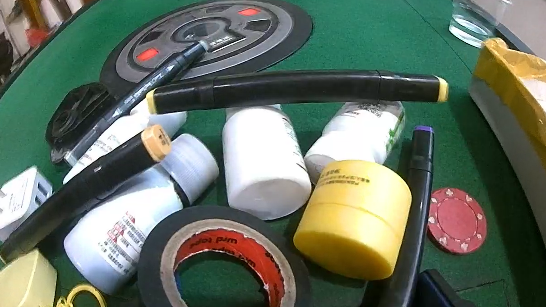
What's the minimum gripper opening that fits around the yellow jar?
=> Close to 1.5 in.
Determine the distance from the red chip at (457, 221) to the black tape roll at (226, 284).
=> That's roughly 4.6 in.
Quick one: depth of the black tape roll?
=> Around 4.5 in.
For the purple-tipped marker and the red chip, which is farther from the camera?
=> The red chip is deeper.
